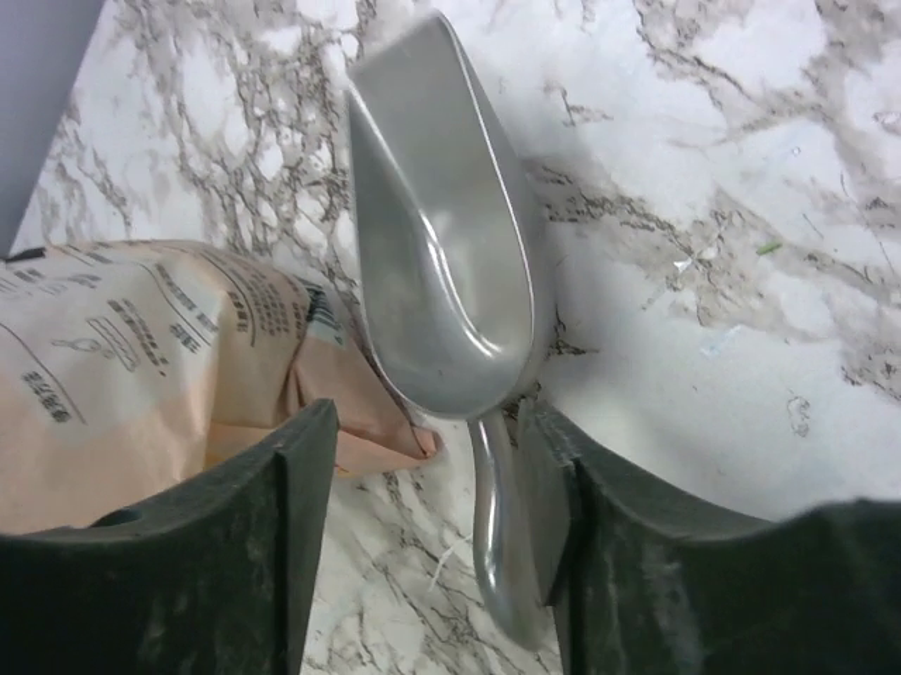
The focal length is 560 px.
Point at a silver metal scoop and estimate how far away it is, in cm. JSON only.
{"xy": [458, 298], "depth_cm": 22.2}
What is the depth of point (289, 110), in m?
0.32
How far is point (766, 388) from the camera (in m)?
0.18
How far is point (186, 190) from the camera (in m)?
0.38
